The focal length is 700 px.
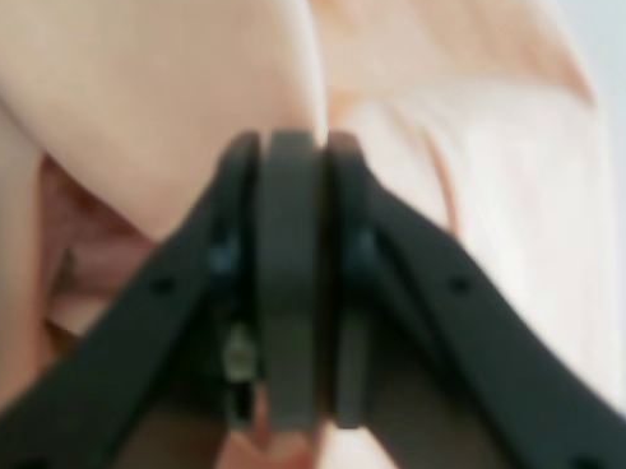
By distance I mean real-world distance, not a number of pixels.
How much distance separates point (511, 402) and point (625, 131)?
0.136 meters

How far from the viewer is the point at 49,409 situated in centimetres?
6.7

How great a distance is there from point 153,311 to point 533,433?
0.140 feet

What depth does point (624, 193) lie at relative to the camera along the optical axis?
177mm

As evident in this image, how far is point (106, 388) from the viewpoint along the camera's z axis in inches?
2.72

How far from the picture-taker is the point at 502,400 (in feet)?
0.220

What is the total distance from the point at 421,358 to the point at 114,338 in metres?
0.034

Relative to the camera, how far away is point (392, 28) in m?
0.170

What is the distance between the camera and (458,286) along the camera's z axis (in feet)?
0.277

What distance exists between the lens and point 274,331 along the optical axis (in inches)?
3.68

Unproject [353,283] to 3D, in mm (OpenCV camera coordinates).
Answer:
(5, 6, 91)

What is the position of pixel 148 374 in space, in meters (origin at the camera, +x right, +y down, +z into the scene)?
(-0.017, 0.014, 0.071)

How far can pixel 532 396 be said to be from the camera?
0.221 feet

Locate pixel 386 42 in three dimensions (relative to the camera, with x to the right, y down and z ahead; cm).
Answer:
(1.8, -4.7, 17.0)

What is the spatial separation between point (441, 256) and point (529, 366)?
0.021 meters

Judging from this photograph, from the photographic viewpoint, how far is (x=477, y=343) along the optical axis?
0.074 metres

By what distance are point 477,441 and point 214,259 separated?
39mm
